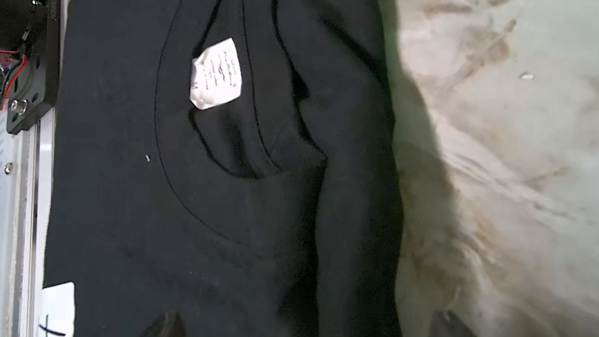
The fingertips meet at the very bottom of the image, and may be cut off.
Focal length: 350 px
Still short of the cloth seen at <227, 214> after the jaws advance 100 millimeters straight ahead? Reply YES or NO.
NO.

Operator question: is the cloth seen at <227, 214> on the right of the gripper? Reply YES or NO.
NO.

